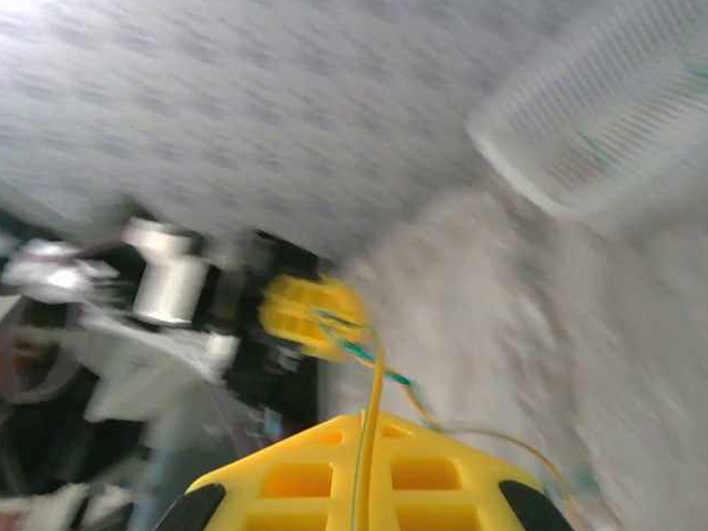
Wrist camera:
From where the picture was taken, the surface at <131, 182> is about 30.5 inches away.
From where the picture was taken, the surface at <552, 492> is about 14.5 inches away.
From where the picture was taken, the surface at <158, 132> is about 28.2 inches away.
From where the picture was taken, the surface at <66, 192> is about 30.9 inches away.
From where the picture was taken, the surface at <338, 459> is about 2.8 inches away.
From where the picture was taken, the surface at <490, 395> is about 18.2 inches away.
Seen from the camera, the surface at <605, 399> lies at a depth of 15.1 inches.
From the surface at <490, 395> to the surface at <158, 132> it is 25.1 inches.
